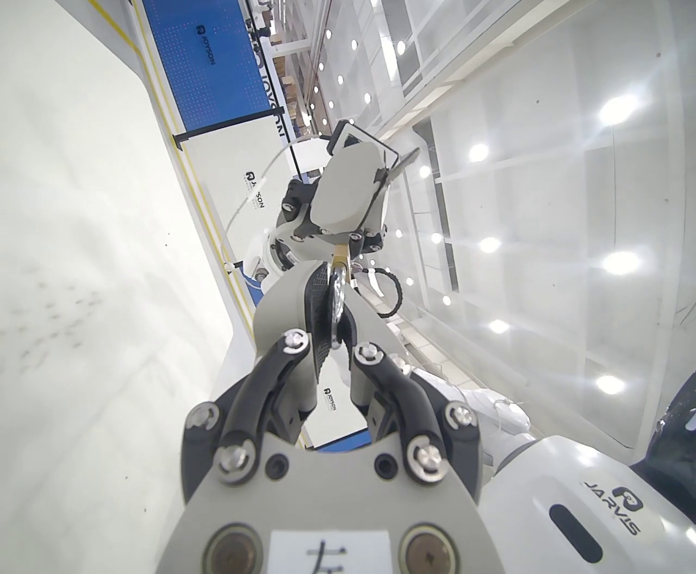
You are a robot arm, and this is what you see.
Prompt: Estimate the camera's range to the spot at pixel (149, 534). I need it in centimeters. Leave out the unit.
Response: 22.6

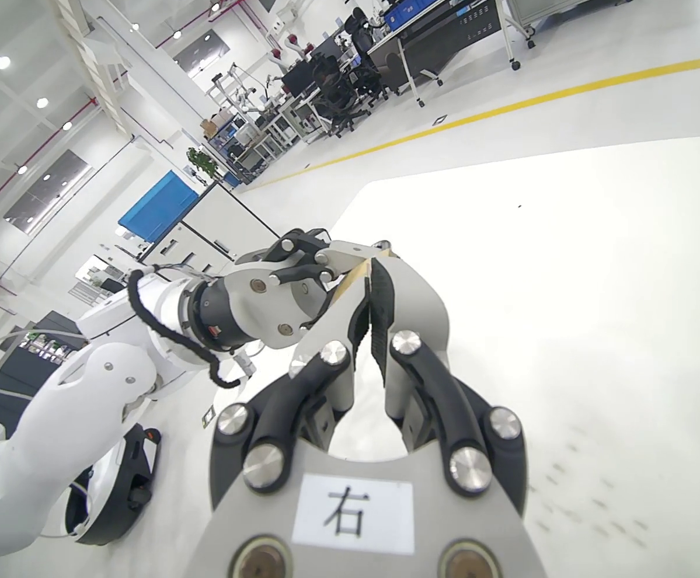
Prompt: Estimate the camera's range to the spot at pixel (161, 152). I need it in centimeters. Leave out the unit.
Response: 515.9

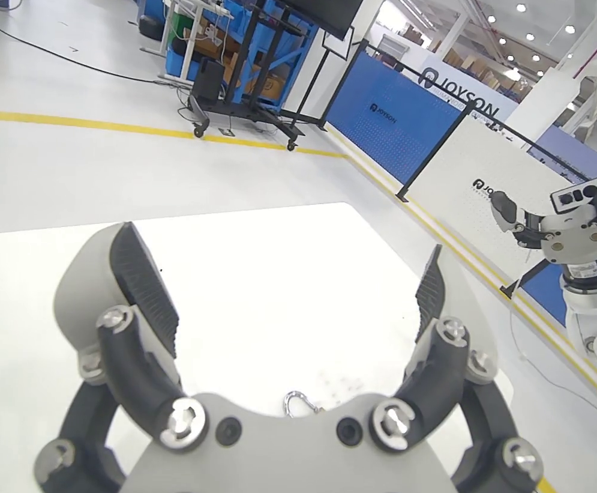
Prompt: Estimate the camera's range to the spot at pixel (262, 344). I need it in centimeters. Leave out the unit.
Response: 38.8

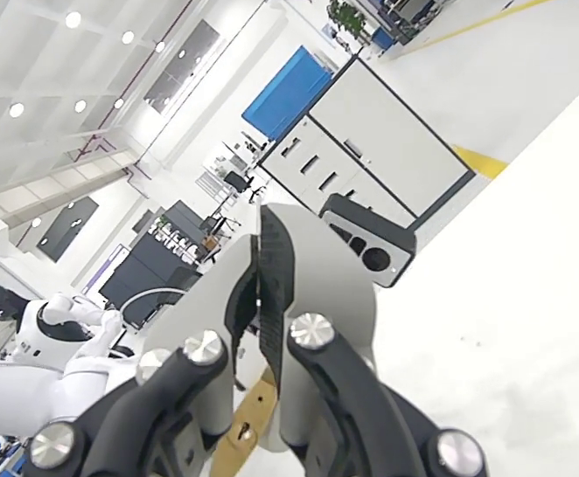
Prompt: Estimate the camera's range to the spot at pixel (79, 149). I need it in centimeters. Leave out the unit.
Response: 596.7

